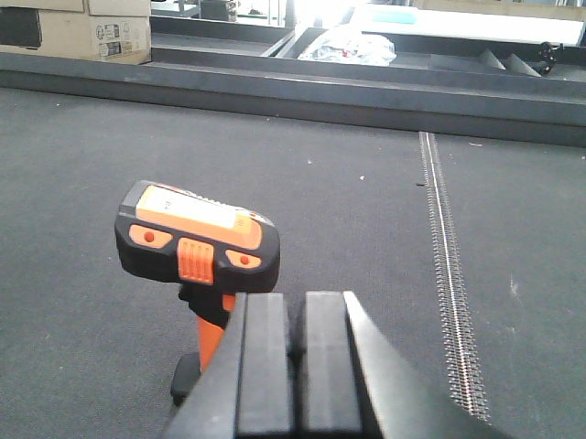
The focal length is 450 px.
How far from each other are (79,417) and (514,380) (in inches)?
14.17

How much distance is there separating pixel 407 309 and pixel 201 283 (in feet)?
0.851

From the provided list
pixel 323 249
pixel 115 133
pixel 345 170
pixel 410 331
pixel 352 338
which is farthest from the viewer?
pixel 115 133

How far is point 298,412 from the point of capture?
80 mm

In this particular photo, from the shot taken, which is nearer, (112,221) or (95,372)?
(95,372)

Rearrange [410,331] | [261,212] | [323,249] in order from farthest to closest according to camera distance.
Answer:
[261,212] > [323,249] > [410,331]

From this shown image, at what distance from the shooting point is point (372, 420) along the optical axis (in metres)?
0.074

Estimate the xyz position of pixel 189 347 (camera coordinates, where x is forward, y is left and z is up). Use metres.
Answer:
(0.413, 0.093, -0.130)

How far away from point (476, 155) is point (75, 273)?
0.641 metres

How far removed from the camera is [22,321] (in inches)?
17.22

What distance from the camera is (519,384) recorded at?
1.293 ft

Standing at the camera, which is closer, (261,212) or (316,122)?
(261,212)

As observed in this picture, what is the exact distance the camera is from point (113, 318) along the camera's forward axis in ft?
1.453

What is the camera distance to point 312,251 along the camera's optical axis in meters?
0.543

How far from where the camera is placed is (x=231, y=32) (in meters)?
1.835

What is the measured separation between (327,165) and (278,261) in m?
0.449

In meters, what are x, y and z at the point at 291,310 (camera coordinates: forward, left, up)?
(0.468, 0.000, -0.109)

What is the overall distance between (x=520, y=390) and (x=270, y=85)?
669 mm

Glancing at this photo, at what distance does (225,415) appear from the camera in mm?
76

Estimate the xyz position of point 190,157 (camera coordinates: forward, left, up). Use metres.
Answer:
(0.743, 0.165, 0.078)

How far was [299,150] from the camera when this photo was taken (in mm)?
777

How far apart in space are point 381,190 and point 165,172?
329 mm

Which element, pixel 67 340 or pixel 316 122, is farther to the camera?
pixel 316 122
